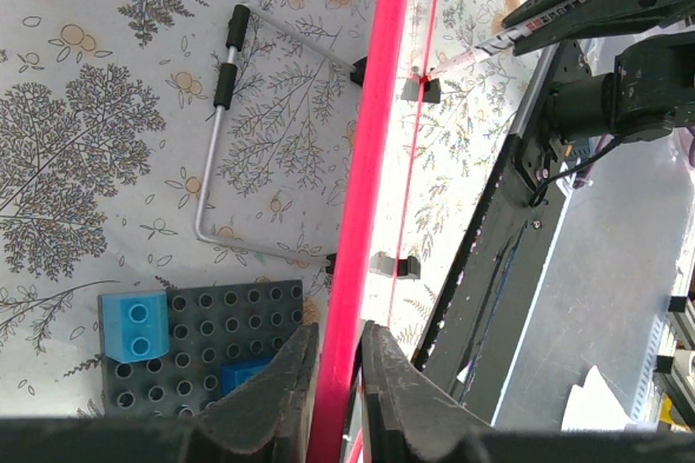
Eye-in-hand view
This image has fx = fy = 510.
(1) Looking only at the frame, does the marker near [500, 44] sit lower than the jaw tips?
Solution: No.
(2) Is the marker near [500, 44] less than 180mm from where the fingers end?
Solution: No.
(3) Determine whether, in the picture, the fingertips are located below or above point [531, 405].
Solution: Above.
